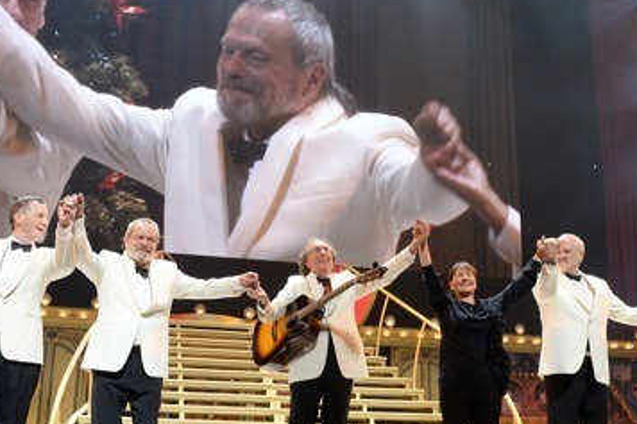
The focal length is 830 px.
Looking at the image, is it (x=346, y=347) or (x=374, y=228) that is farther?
(x=374, y=228)

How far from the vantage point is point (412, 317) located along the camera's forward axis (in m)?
10.2

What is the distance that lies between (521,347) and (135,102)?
560 cm

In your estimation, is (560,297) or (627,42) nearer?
(560,297)

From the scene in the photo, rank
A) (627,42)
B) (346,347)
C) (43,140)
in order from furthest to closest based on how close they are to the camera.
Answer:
(627,42) → (43,140) → (346,347)

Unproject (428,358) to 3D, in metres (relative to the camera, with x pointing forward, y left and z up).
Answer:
(10.09, -1.36, -1.81)

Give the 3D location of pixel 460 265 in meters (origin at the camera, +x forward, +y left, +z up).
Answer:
(5.33, -0.92, -0.35)

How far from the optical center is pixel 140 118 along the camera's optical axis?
32.4ft

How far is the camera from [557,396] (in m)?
5.24

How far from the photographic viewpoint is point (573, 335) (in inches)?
207

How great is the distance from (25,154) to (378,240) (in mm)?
4179

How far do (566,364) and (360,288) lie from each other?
1.40 meters

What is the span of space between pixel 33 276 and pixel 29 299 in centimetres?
13

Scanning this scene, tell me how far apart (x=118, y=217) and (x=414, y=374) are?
3.82m

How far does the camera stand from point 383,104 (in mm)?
10688

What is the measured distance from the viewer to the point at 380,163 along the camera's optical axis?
1031 cm

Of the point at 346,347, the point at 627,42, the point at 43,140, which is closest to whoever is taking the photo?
the point at 346,347

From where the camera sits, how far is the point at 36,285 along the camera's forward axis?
179 inches

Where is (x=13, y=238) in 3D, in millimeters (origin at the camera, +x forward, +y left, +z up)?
(4630, 1696, -152)

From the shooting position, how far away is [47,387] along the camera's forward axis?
8987mm

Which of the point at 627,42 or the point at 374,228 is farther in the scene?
the point at 627,42

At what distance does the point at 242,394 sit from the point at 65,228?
3989mm

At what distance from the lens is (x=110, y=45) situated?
10.1 metres
